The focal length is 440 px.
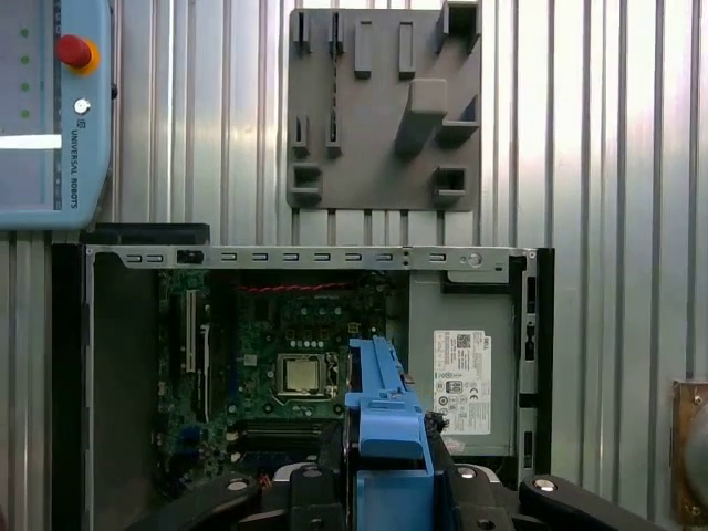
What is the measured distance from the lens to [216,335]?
1.332ft

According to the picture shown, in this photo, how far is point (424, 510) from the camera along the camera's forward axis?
0.394ft

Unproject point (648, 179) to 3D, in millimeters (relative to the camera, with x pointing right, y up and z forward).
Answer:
(326, 101, 477)

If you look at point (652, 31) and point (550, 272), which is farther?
point (652, 31)

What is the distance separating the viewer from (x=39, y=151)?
450 millimetres

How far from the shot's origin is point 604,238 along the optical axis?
1.570 feet

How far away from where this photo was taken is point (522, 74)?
479 mm

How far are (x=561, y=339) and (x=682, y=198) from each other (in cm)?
20.4

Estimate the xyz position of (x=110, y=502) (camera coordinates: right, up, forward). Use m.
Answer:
(-0.197, -0.188, 0.351)

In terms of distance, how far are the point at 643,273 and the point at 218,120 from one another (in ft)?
1.633

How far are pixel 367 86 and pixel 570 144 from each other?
23.1 cm

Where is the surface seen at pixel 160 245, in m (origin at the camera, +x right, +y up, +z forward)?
(-0.137, 0.019, 0.312)

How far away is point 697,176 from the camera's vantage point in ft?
1.563

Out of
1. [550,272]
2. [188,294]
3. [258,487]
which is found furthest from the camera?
[188,294]

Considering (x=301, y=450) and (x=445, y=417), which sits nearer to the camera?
(x=445, y=417)

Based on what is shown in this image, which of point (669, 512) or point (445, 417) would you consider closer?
point (445, 417)

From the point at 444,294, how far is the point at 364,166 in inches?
8.16

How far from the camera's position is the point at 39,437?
490 mm

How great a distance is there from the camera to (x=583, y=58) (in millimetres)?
478

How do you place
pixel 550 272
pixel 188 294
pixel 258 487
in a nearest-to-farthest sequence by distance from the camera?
1. pixel 258 487
2. pixel 550 272
3. pixel 188 294

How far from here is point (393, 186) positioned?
475mm

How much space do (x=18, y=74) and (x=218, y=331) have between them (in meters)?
0.344

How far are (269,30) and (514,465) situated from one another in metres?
0.487
